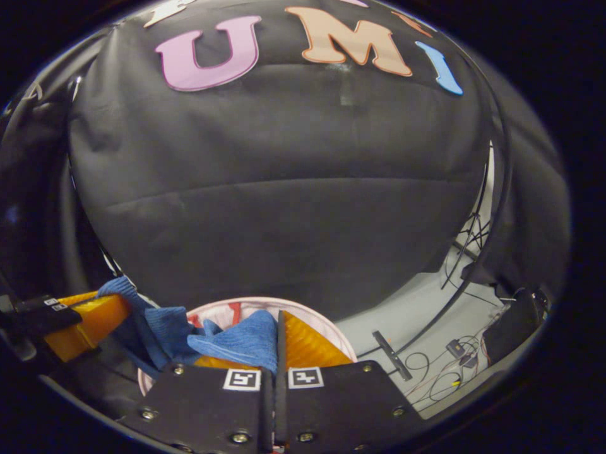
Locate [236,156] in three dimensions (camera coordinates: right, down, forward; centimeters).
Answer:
(-14.8, -18.6, 42.0)

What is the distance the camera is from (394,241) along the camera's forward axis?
2.179 ft

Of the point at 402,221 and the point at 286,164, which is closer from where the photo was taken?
the point at 286,164

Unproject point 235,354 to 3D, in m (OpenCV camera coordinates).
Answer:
(-0.032, 0.075, 0.080)

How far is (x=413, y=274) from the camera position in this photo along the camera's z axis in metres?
0.88

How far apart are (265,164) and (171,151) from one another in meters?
0.24

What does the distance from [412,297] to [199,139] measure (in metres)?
1.48

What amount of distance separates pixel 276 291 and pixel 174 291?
0.35 meters

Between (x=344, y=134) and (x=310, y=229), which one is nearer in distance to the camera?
(x=344, y=134)

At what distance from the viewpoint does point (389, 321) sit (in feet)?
3.41

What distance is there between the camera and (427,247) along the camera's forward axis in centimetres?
75.8

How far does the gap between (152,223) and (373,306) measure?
1.10 metres

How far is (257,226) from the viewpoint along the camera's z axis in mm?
507

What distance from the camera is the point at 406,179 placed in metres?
0.53

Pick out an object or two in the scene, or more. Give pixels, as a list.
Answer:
- laundry hamper (330, 328)

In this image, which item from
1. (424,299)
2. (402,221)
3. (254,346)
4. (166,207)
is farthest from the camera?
(424,299)

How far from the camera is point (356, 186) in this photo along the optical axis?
510mm

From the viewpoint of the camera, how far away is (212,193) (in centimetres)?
44.2
